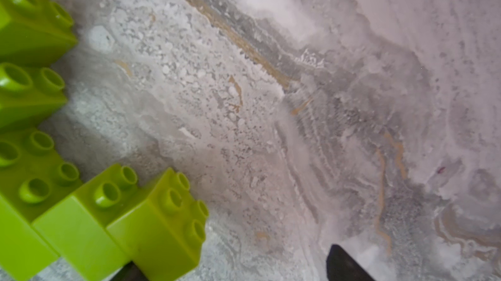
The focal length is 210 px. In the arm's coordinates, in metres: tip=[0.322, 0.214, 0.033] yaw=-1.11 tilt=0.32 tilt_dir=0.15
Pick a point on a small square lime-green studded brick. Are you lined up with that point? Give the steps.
Small square lime-green studded brick: at (158, 232)
Going straight down, the gripper lands at: (234, 229)
Gap right in the picture ≈ -0.030 m
Gap up in the picture ≈ 0.023 m
Picture right, in the arm's axes = (cos(yaw), sin(yaw)) = (cos(-1.11), sin(-1.11)) = (0.445, -0.896)
Picture up, in the arm's axes = (-sin(yaw), cos(yaw)) = (0.896, 0.445)
Move = gap right · picture right + gap up · picture up = -0.030 · (0.445, -0.896) + 0.023 · (0.896, 0.445) = (0.007, 0.037) m
Goal = tip + move = (0.322, 0.214) + (0.007, 0.037) = (0.329, 0.251) m
Length of the move = √(0.007² + 0.037²) = 0.038 m
Lined up (within 0.02 m)? 0.038 ≥ 0.02, so no
